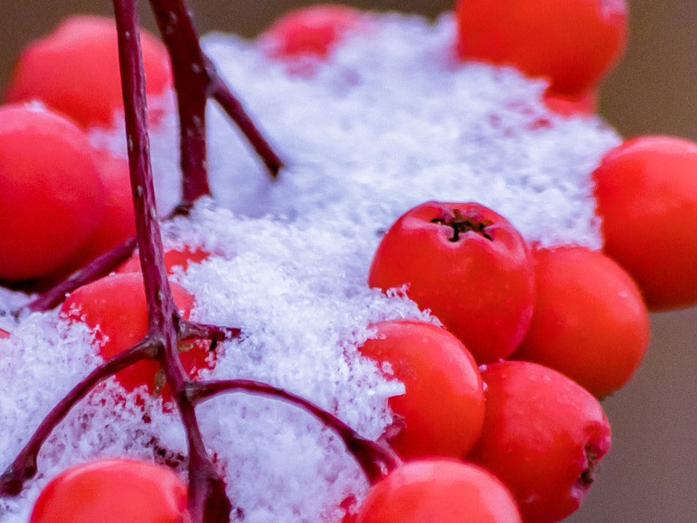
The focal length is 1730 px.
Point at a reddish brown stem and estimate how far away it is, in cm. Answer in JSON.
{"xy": [352, 439], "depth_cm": 8.1}
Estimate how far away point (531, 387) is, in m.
0.086
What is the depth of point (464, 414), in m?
0.082
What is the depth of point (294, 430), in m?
0.084
